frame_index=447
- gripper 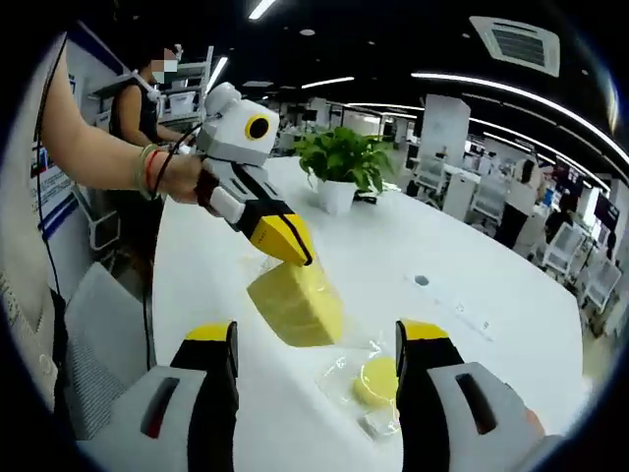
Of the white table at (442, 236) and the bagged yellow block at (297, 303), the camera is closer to the bagged yellow block.
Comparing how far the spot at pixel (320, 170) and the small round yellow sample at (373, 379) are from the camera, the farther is the spot at pixel (320, 170).
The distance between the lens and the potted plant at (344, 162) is 67.7 cm.
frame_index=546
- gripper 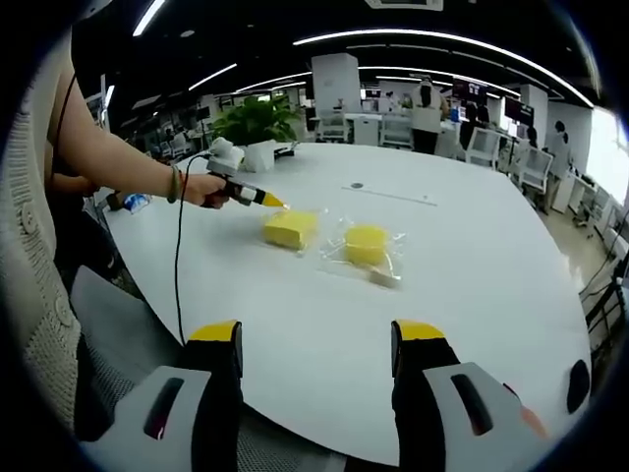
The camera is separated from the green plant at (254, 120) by 69.7 cm.
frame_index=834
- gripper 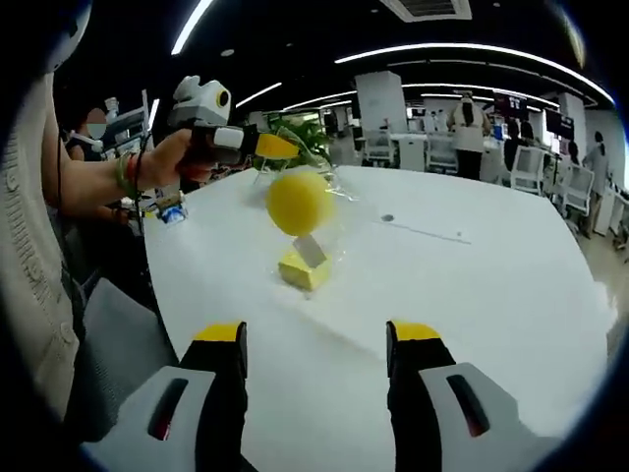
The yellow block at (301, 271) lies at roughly 37.6 cm from the camera.
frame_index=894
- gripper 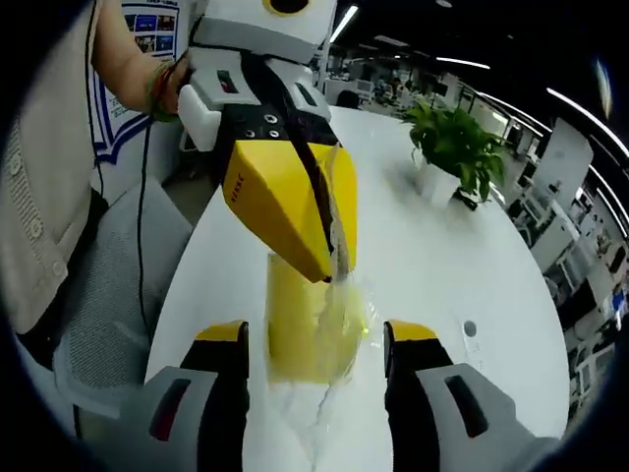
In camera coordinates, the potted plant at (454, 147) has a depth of 44.5 cm.
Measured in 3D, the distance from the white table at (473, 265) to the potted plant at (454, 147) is 32.5 cm.
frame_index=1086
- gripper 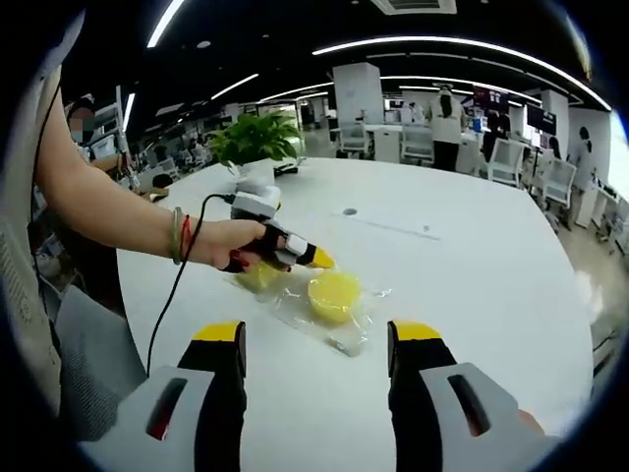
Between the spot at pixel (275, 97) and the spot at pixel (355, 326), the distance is 644.9 cm.
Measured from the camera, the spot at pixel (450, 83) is 389.4 cm away.
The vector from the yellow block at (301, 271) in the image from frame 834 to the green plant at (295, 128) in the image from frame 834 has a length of 61.2 cm.
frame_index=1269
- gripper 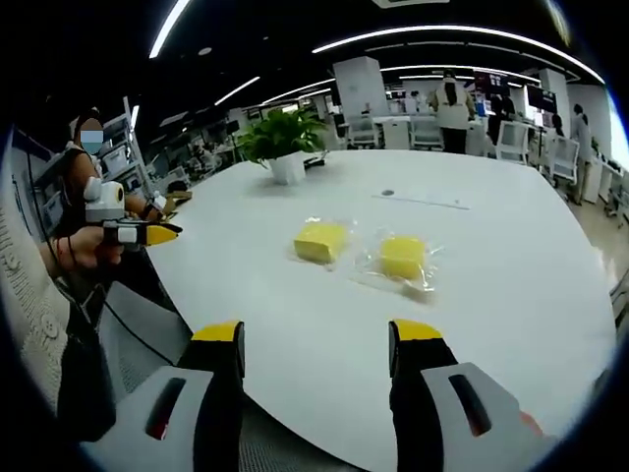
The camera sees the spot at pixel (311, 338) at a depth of 27.1 cm.
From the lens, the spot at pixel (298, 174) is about 87.1 cm away.
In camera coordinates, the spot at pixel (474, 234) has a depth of 35.6 cm.
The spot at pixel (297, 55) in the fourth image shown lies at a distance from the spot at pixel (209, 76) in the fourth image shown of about 6.7 cm.
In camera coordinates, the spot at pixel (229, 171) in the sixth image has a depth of 168.6 cm.
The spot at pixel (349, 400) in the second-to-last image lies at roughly 18.2 cm from the camera.
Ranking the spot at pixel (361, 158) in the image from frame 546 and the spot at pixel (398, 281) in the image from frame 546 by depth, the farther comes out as the spot at pixel (361, 158) in the image from frame 546.
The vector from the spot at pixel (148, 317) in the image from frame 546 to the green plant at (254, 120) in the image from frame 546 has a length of 73.5 cm.
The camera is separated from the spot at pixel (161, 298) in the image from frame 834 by 39.7 cm.
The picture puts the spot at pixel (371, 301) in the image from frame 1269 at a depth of 30.3 cm.
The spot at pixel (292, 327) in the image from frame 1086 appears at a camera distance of 28.6 cm.
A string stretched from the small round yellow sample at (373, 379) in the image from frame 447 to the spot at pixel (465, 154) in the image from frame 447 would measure 594.9 cm.
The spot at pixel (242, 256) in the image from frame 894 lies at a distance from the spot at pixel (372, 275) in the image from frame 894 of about 26.1 cm.
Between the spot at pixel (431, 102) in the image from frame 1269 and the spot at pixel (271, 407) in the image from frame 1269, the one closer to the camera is the spot at pixel (271, 407) in the image from frame 1269.
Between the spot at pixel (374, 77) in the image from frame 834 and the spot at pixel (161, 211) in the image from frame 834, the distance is 591.0 cm.
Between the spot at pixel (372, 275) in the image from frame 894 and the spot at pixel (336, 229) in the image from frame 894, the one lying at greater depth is the spot at pixel (372, 275) in the image from frame 894.
